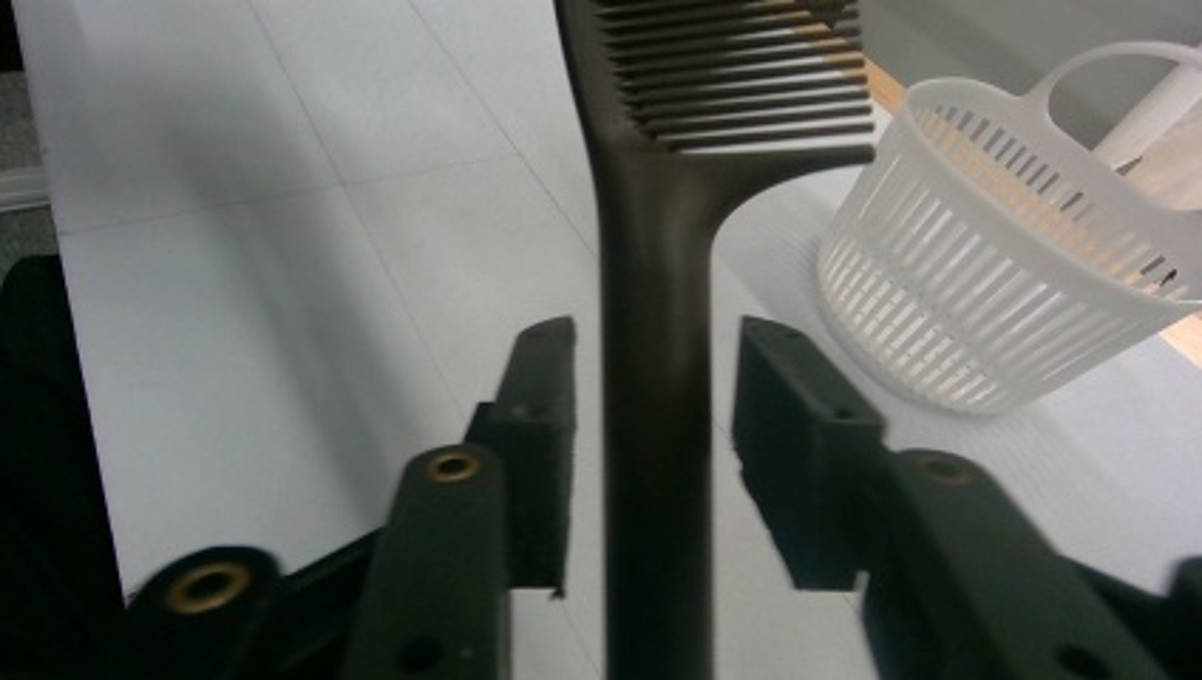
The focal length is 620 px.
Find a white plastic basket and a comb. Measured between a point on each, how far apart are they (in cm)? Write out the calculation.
White plastic basket: at (1007, 264), depth ≈ 22.5 cm
Comb: at (724, 106), depth ≈ 9.2 cm
Difference in the image plane ≈ 13.2 cm
Depth difference = 22.5 − 9.2 = 13.3 cm
Distance = √(difference in the image plane² + depth difference²) = √(13.2² + 13.3²) = 18.7 cm
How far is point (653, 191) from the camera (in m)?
0.089
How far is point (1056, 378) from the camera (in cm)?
25.5
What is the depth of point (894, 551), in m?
0.065
